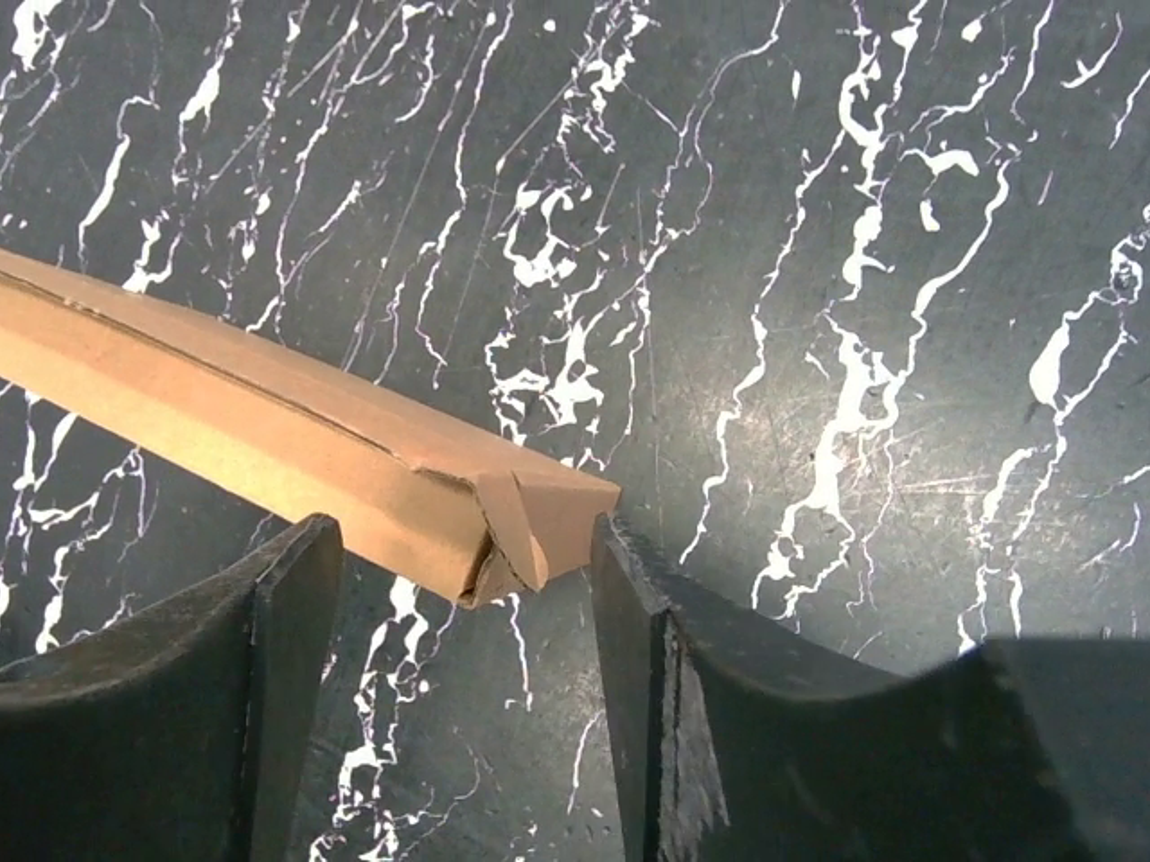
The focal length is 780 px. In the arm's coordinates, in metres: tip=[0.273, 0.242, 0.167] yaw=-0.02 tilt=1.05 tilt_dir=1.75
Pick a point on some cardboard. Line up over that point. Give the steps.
Cardboard: at (459, 507)
Where the gripper would land: (493, 533)
Error right in the image ≈ -0.008 m
Error up in the image ≈ 0.006 m
Image right, in the arm's axes = (cos(yaw), sin(yaw)) = (cos(-0.02), sin(-0.02)) = (1.000, -0.020)
Image up, in the arm's axes = (-sin(yaw), cos(yaw)) = (0.020, 1.000)
Move = error right × image right + error up × image up = -0.008 × (1.000, -0.020) + 0.006 × (0.020, 1.000) = (-0.008, 0.006) m
Target = tip + move = (0.273, 0.242) + (-0.008, 0.006) = (0.265, 0.248) m
Length of the move = √((-0.008)² + 0.006²) = 0.010 m
Lined up before the move (within 0.02 m)? 0.010 < 0.02, so yes
